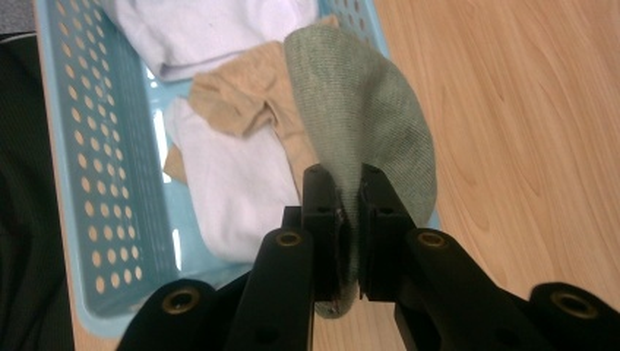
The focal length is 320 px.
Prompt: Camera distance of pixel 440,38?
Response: Looking through the camera, pixel 440,38 is about 12.6 inches away.

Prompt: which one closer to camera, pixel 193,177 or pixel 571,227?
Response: Of pixel 193,177 and pixel 571,227, the camera is closer to pixel 193,177.

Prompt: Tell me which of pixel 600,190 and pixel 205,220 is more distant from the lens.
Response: Ranking pixel 600,190 and pixel 205,220 by depth, the farther comes out as pixel 600,190.

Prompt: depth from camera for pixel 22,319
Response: The photo places pixel 22,319 at a depth of 10.3 inches.

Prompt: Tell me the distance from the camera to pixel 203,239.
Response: The distance from the camera to pixel 203,239 is 9.3 inches.

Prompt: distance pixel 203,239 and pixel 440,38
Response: Taking depth into account, pixel 203,239 and pixel 440,38 are 11.5 inches apart.

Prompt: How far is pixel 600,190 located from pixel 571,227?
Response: The Euclidean distance from pixel 600,190 to pixel 571,227 measures 2.1 inches.

